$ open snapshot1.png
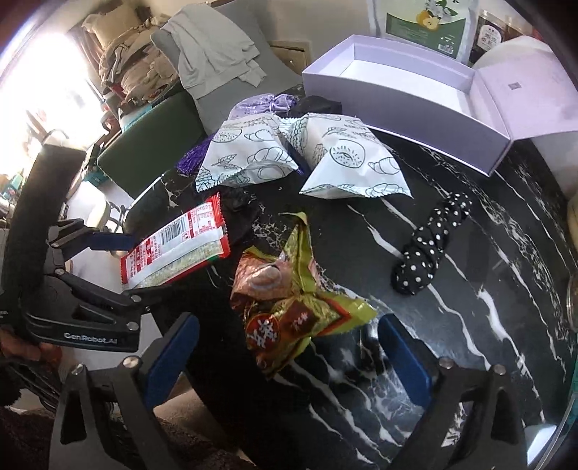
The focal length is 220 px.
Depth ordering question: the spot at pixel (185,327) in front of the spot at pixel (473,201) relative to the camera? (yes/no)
yes
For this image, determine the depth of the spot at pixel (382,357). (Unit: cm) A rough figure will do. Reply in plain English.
Maybe 12 cm.
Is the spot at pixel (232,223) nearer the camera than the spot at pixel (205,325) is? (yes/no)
no
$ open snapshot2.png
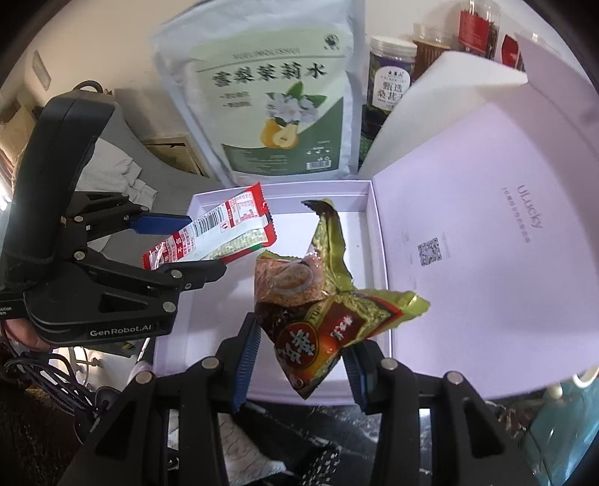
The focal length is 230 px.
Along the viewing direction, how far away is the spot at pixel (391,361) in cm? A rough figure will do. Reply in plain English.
Estimated at 7 cm.
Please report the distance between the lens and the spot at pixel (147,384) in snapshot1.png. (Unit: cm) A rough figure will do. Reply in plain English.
5 cm or so.
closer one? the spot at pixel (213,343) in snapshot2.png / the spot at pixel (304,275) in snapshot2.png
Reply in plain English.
It's the spot at pixel (304,275) in snapshot2.png.
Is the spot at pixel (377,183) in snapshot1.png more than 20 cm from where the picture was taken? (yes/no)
no
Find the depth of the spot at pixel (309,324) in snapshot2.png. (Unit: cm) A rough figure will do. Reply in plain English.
Approximately 9 cm.
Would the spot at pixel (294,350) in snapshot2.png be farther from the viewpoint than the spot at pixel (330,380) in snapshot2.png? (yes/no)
no
